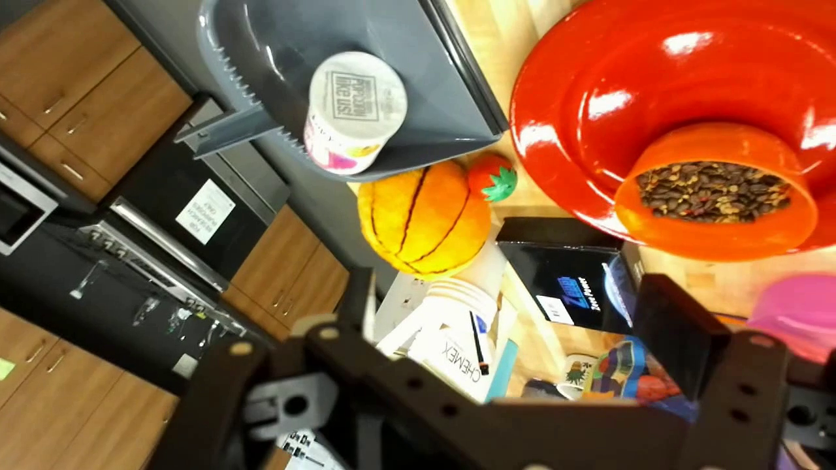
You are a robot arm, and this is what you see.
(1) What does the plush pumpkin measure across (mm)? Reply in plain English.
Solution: In reality, the plush pumpkin is 124 millimeters wide.
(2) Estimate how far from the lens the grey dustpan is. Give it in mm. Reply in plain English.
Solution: Looking through the camera, the grey dustpan is about 397 millimeters away.
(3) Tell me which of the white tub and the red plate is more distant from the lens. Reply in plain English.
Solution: Of the white tub and the red plate, the camera is farther from the white tub.
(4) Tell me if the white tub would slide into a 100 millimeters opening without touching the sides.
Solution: yes
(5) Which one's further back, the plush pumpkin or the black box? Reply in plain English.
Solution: Of the plush pumpkin and the black box, the one farther from the camera is the black box.
